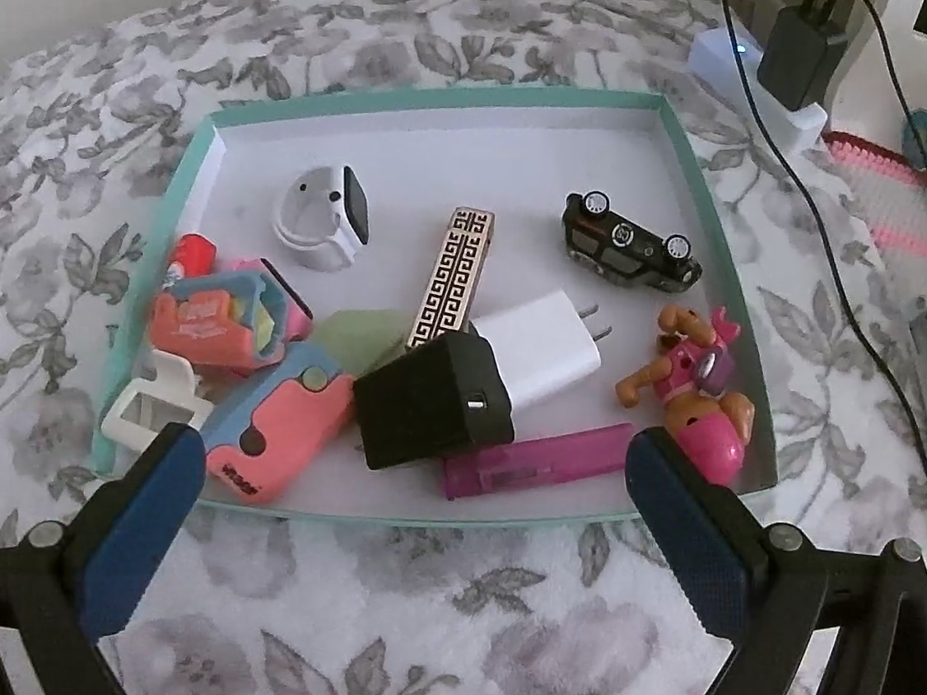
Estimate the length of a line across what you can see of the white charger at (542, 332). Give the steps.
Real span ≈ 3.8 cm
Endpoints: (528, 302), (569, 385)
Apparent span = √((569 − 528)² + (385 − 302)²) = 93 px
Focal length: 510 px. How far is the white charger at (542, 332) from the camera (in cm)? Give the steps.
Depth = focal length × real span / apparent span = 510 × 3.8 / 93 = 20.8 cm
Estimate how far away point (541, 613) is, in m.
0.17
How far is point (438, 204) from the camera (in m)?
0.28
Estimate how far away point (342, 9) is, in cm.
41.7
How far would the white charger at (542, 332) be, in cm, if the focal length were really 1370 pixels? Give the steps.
Depth = focal length × real span / apparent span = 1370 × 3.8 / 93 = 56.0 cm
